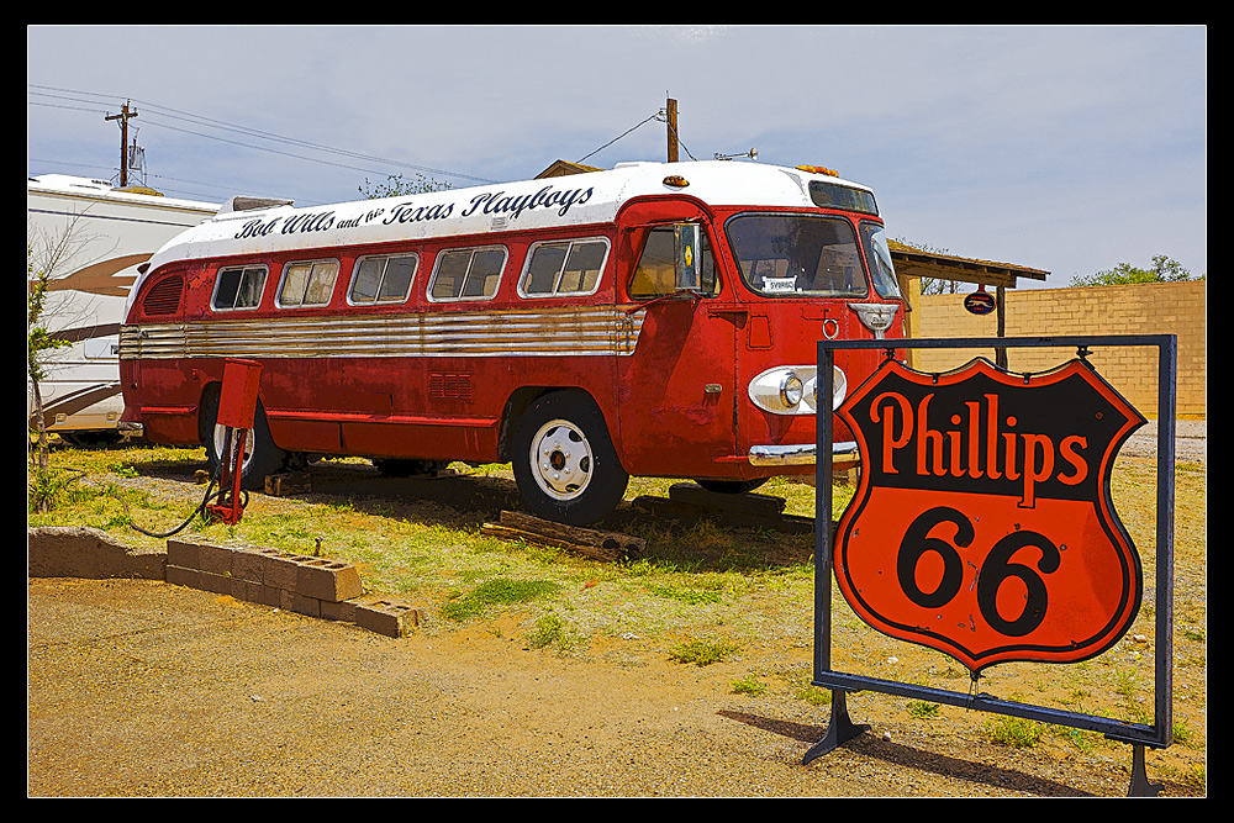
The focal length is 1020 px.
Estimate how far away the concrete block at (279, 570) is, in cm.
671.9
